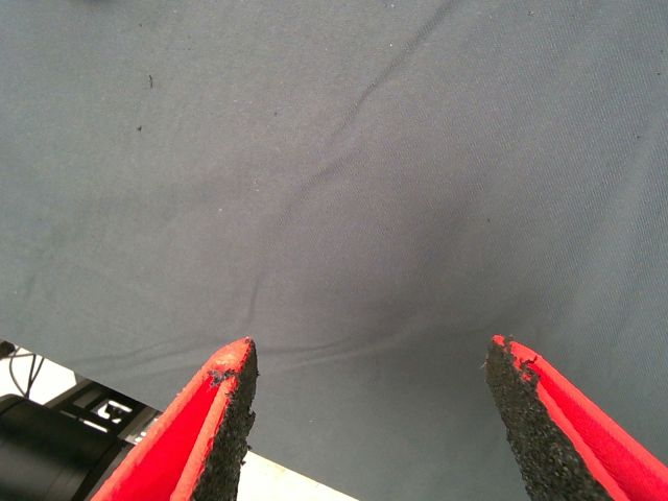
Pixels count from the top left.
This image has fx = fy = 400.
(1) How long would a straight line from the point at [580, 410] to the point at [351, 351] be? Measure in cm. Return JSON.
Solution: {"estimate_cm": 16.3}
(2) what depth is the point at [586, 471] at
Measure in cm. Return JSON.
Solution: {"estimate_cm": 6.2}
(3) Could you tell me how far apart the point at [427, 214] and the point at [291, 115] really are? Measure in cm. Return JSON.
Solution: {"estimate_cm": 8.3}
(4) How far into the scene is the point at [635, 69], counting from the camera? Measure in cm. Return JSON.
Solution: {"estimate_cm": 18.0}
